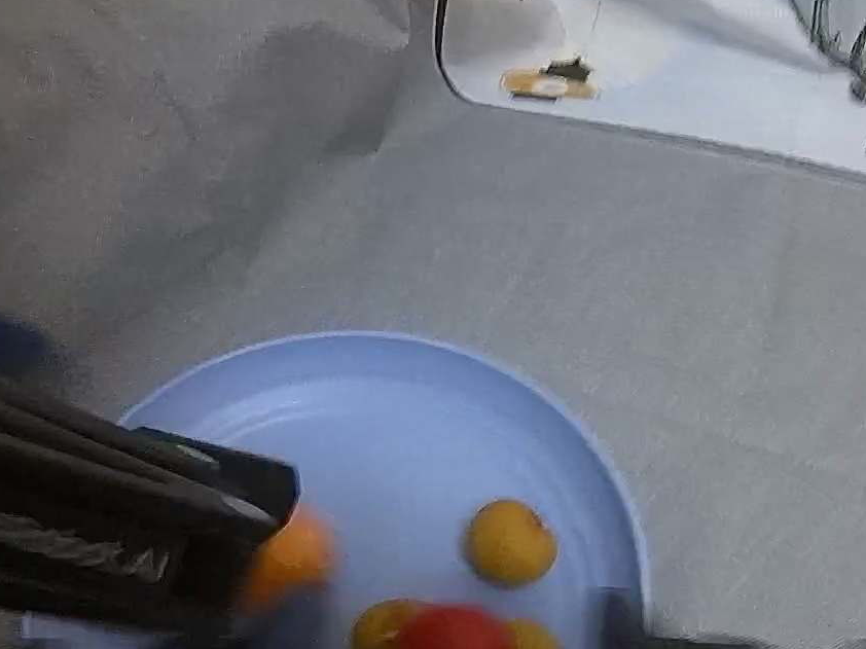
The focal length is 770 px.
What's the actual width across the small yellow fruit at x=508, y=544? Answer in a sentence. It measures about 2.6 cm.
I want to know how far the plate at x=400, y=437 is from the camera. Tell me briefly. About 27.3 cm.
what's the real distance the small yellow fruit at x=508, y=544 to the plate at x=400, y=437
Tell me briefly. Roughly 6.3 cm in a straight line.
Please report the distance between the lens and the small yellow fruit at x=508, y=544. Tell me briefly. Roughly 23.2 cm from the viewpoint.
